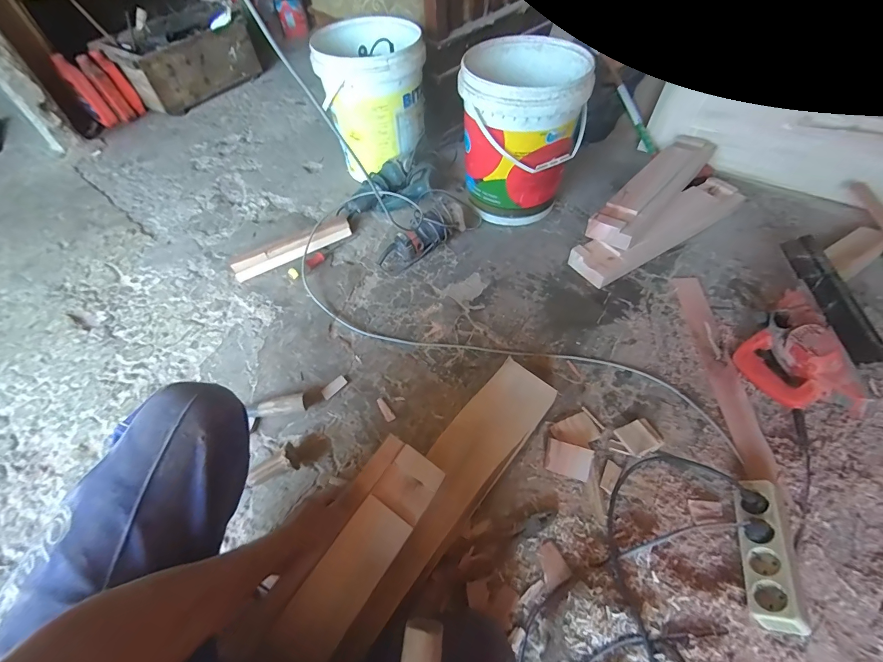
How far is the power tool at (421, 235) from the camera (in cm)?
103.5
